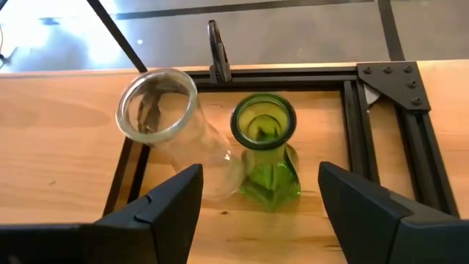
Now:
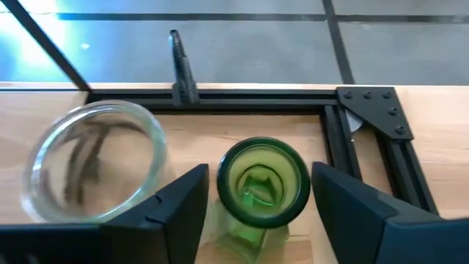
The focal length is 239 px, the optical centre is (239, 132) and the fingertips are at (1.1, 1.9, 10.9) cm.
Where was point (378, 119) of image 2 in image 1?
[395, 92]
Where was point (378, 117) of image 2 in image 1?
[396, 90]
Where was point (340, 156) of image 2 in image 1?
[354, 126]
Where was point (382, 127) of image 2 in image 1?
[399, 100]
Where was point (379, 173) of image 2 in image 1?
[395, 143]
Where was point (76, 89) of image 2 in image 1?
[139, 71]
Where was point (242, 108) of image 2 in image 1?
[269, 85]
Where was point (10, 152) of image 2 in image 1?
[96, 117]
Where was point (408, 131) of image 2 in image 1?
[426, 103]
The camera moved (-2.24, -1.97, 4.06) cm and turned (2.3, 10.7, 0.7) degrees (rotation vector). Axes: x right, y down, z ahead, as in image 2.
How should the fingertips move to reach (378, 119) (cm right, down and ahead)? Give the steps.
Match in image 1: (395, 92)
Lens distortion: small
Without the rotation = (395, 92) rotated by (-2.3, -10.7, -0.7) degrees = (337, 104)
Shift in x = 337 - 378 = -41 px
Pixels from centre = 337 - 239 = 98 px
Depth = (focal length * move right - pixels from centre * move ahead) / shift = (239 * (-2.24) - 98 * 4.06) / (-41) = (-535.36 - 397.88) / (-41) = -933.24 / (-41) = 22.8 cm
Right of the camera = (x - centre x) * depth / focal length = (378 - 239) * 22.8 / 239 = 13.3 cm
Down from the camera = (y - centre y) * depth / focal length = (119 - 132) * 22.8 / 239 = -1.2 cm
From the fingertips = (right, down, depth) - fingertips = (13.3, -1.2, 22.8) - (1.1, 1.9, 10.9) = (12.2, -3.1, 11.9) cm
Would closing now pinch that exact spot? no
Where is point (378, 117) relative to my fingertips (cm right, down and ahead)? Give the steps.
Match in image 1: (396, 90)
Lens distortion: small
Without the rotation = (396, 90) rotated by (-2.3, -10.7, -0.7) degrees = (337, 102)
Shift in x = 337 - 378 = -41 px
Pixels from centre = 337 - 239 = 98 px
Depth = (focal length * move right - pixels from centre * move ahead) / shift = (239 * (-2.24) - 98 * 4.06) / (-41) = (-535.36 - 397.88) / (-41) = -933.24 / (-41) = 22.8 cm
Right of the camera = (x - centre x) * depth / focal length = (378 - 239) * 22.8 / 239 = 13.3 cm
Down from the camera = (y - centre y) * depth / focal length = (117 - 132) * 22.8 / 239 = -1.4 cm
From the fingertips = (right, down, depth) - fingertips = (13.3, -1.4, 22.8) - (1.1, 1.9, 10.9) = (12.2, -3.3, 11.9) cm
Would closing now pinch that exact spot? no
